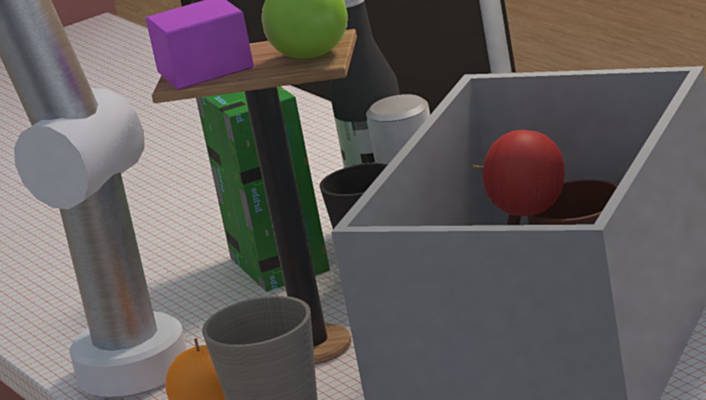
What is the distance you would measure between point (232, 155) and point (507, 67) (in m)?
1.253

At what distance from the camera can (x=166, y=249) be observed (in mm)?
2081

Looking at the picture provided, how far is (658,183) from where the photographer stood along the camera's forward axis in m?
1.662

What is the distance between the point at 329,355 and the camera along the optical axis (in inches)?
71.21

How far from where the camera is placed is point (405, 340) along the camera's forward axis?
163.0 centimetres

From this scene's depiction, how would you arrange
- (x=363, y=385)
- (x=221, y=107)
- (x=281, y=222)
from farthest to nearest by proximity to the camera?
1. (x=221, y=107)
2. (x=281, y=222)
3. (x=363, y=385)

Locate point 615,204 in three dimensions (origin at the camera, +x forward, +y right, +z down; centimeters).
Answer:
(157.0, 18.1, 0.3)

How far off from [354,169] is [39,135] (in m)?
0.302

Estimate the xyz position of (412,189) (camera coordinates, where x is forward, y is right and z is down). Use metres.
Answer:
(1.734, 0.045, -0.008)

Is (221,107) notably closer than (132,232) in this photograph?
No

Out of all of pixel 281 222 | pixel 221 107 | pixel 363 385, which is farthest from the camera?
pixel 221 107

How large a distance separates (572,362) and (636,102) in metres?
0.302

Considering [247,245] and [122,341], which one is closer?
[122,341]

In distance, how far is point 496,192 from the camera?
174.2 centimetres

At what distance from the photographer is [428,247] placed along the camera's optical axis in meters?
1.590

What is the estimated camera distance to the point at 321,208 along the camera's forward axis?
6.905 ft

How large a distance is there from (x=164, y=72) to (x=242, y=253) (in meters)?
0.295

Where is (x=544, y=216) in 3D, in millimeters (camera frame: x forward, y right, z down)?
(1816, 153, 13)

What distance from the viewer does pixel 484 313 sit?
1597 mm

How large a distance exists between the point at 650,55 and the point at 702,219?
3.307 metres

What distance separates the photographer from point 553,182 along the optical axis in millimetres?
1739

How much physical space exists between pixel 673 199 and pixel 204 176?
2.160ft
